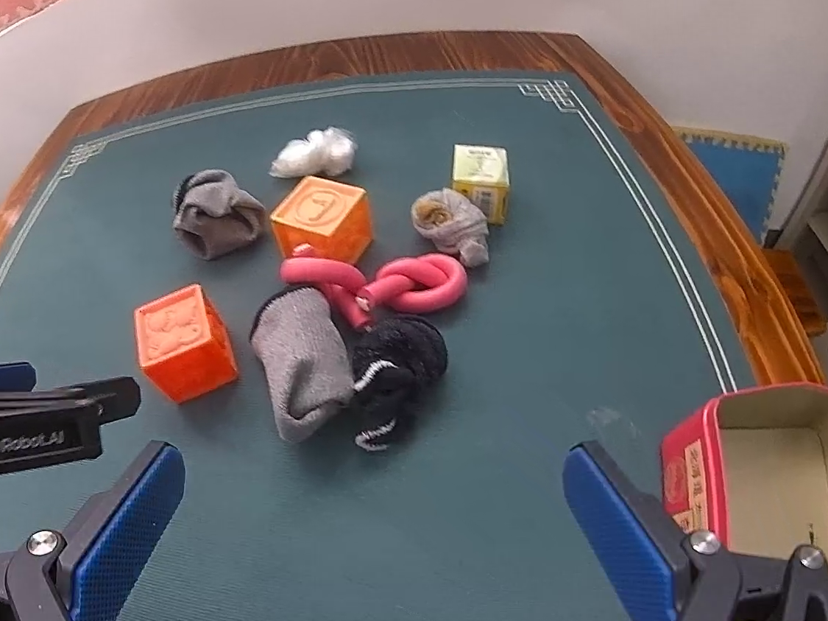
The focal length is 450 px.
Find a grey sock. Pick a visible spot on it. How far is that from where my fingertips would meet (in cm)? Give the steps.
Where the fingertips would meet: at (375, 438), depth: about 12.9 cm
Grey sock: at (301, 351), depth: about 25.3 cm
Forward = object depth - fingertip depth = 25.3 - 12.9 = 12.4 cm
Right of the fingertips: about -4.1 cm
Down from the fingertips: about -1.5 cm
Total distance = sqrt(forward^2 + right^2 + down^2) = sqrt(12.4^2 + (-4.1)^2 + (-1.5)^2) = 13.1 cm
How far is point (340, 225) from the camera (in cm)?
31.7
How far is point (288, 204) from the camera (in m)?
0.336
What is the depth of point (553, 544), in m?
0.224
